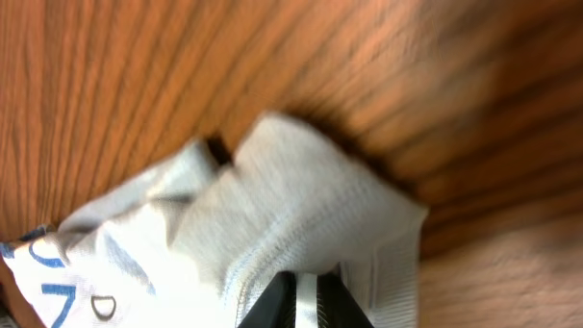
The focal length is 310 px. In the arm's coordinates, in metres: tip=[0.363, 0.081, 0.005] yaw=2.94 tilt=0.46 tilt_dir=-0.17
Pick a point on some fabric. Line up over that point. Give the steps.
Fabric: at (152, 269)
Going straight down, the gripper lands at: (304, 286)
Error right in the image: about -0.071 m
Error up in the image: about -0.022 m (as if seen from straight overhead; perspective puts the point's pixel above the landing spot)
Image right, in the arm's axes = (cos(yaw), sin(yaw)) = (cos(2.94), sin(2.94)) = (-0.980, 0.200)
Image up, in the arm's axes = (-sin(yaw), cos(yaw)) = (-0.200, -0.980)
Move = error right * image right + error up * image up = -0.071 * (-0.980, 0.200) + (-0.022) * (-0.200, -0.980) = (0.074, 0.007) m
Target = tip + move = (0.363, 0.081) + (0.074, 0.007) = (0.437, 0.088) m
Distance to move = sqrt(0.074^2 + 0.007^2) = 0.074 m
Lined up before the move (within 0.02 m)? 0.074 >= 0.02, so no
